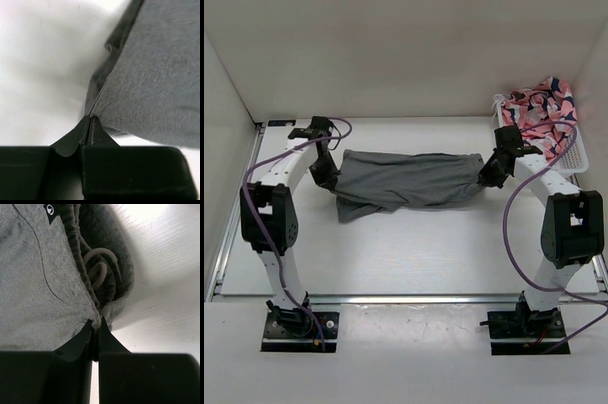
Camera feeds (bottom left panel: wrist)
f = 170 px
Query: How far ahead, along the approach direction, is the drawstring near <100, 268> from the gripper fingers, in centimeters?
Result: Roughly 4.8 centimeters ahead of the tips.
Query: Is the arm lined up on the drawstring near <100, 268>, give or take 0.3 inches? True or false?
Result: false
